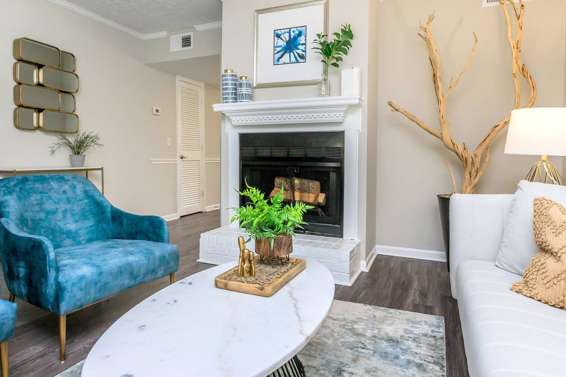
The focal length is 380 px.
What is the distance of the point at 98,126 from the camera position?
13.8 feet

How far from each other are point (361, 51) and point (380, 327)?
220 cm

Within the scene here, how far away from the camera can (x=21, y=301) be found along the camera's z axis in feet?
7.87

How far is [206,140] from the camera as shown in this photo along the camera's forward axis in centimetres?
630

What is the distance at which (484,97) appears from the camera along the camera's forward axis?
346cm

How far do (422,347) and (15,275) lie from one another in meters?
2.05

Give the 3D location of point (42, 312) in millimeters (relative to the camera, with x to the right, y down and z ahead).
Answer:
(-1468, 758, 2229)

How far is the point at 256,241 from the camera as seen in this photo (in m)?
1.72

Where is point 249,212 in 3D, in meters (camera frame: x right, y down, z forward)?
(-0.15, 0.10, 1.64)

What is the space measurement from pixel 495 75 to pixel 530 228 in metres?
2.17

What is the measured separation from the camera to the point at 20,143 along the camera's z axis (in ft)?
11.2

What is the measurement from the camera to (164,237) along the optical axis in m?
2.32

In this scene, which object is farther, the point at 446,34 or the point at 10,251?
the point at 446,34

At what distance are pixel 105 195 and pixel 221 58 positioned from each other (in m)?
2.09

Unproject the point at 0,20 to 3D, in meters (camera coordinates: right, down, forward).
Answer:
(-2.53, -1.51, 3.20)

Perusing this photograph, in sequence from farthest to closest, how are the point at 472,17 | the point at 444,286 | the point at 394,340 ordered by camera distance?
1. the point at 472,17
2. the point at 444,286
3. the point at 394,340

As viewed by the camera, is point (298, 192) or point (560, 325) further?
point (298, 192)

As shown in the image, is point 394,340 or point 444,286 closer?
point 394,340

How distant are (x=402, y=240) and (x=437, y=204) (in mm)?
468

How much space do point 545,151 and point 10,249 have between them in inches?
114

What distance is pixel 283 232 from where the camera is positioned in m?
1.69

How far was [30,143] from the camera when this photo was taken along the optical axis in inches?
138

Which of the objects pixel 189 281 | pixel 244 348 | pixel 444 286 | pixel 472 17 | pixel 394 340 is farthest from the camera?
pixel 472 17
